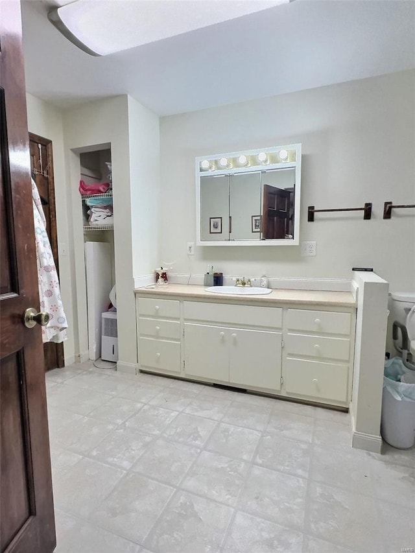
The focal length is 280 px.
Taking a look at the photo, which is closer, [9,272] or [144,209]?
[9,272]

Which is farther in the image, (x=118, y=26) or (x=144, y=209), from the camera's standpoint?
(x=144, y=209)

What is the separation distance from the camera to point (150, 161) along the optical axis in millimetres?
2631

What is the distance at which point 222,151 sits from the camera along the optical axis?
2.54m

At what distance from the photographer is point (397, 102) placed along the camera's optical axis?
6.69 ft

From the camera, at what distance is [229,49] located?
1.75 metres

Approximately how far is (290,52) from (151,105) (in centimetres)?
126

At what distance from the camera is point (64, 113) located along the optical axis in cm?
256

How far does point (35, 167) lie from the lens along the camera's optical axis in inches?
93.7

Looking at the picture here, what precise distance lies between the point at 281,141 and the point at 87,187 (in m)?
1.82

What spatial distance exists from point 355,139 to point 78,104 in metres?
2.33

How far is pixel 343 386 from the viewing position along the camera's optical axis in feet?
6.29

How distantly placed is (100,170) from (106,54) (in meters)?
1.47

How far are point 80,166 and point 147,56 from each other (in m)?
1.29

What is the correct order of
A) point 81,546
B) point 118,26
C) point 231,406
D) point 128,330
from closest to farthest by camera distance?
point 81,546 → point 118,26 → point 231,406 → point 128,330

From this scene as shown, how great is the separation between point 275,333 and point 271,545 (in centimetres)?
118

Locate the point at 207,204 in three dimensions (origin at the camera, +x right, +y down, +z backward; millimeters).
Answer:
(-3, -662, -2584)

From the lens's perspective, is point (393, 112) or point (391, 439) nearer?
point (391, 439)

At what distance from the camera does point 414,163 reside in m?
2.03

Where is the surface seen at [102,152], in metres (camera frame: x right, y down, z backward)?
(-1.15, -1.35, -3.06)

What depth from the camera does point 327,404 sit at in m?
2.00

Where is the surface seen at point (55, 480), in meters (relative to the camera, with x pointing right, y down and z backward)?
(-0.75, 1.01, -1.39)

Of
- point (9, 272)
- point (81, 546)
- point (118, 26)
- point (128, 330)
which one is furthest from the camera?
point (128, 330)
